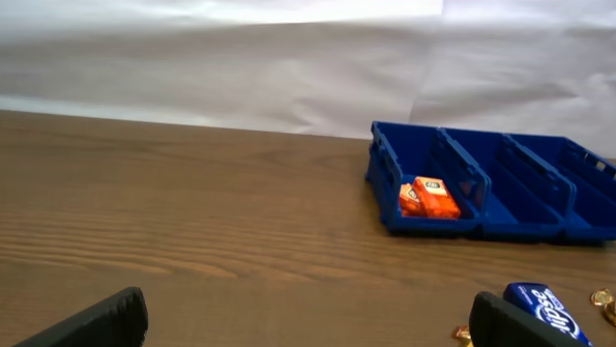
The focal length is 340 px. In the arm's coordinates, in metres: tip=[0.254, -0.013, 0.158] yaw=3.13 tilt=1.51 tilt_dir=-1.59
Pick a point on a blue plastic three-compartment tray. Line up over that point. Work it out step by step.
Blue plastic three-compartment tray: at (537, 191)
Where the gripper would land: below the image
Gap right in the image: about 0.284 m
Gap up in the image: about 0.301 m
Image right, in the arm's axes = (cos(yaw), sin(yaw)) = (cos(3.13), sin(3.13)) = (-1.000, 0.012)
Image up, in the arm's axes = (-sin(yaw), cos(yaw)) = (-0.012, -1.000)
Move = gap right * image right + gap up * image up = 0.284 * (-1.000, 0.012) + 0.301 * (-0.012, -1.000) = (-0.288, -0.298) m
Goal = tip + move = (0.254, -0.013) + (-0.288, -0.298) = (-0.034, -0.311) m
Distance to move = sqrt((-0.288)^2 + (-0.298)^2) = 0.414 m
Already lined up (within 0.02 m)? 0.414 >= 0.02, so no
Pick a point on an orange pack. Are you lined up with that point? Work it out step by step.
Orange pack: at (438, 203)
Where the gripper would land: below the image
Gap right in the image: about 0.152 m
Gap up in the image: about 0.264 m
Image right, in the arm's axes = (cos(yaw), sin(yaw)) = (cos(3.13), sin(3.13)) = (-1.000, 0.012)
Image up, in the arm's axes = (-sin(yaw), cos(yaw)) = (-0.012, -1.000)
Move = gap right * image right + gap up * image up = 0.152 * (-1.000, 0.012) + 0.264 * (-0.012, -1.000) = (-0.155, -0.262) m
Goal = tip + move = (0.254, -0.013) + (-0.155, -0.262) = (0.099, -0.275) m
Distance to move = sqrt((-0.155)^2 + (-0.262)^2) = 0.304 m
Lined up (within 0.02 m)? 0.304 >= 0.02, so no
